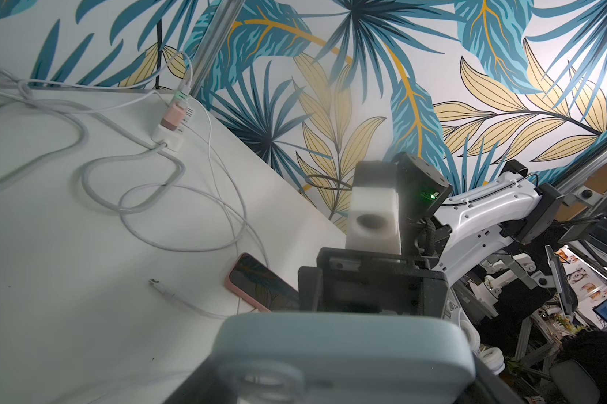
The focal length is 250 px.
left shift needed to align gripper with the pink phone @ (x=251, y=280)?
yes
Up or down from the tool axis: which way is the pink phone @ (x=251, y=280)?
down
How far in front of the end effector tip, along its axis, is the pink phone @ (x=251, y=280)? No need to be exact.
approximately 24cm
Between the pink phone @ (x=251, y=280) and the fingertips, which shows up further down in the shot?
the fingertips
